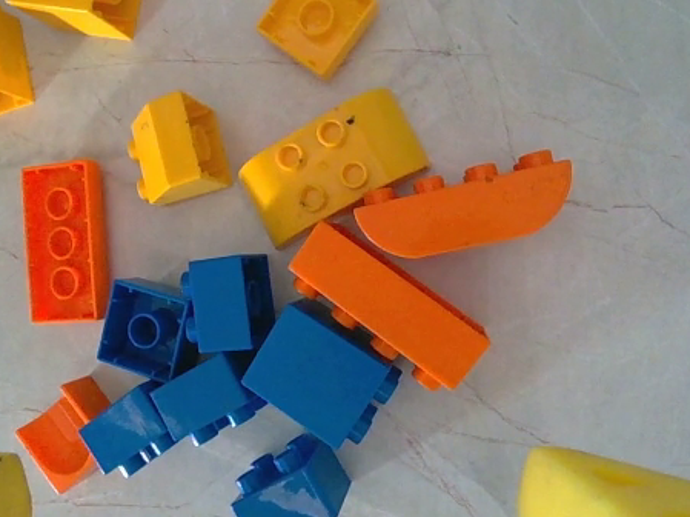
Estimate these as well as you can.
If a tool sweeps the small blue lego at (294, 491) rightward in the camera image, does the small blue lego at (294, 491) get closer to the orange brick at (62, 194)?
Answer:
no
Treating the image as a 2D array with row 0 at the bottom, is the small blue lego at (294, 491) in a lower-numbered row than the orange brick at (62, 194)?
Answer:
yes
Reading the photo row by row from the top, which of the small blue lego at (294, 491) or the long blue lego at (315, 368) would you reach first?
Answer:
the long blue lego
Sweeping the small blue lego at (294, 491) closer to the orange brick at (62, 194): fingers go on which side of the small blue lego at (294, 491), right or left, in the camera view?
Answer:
right
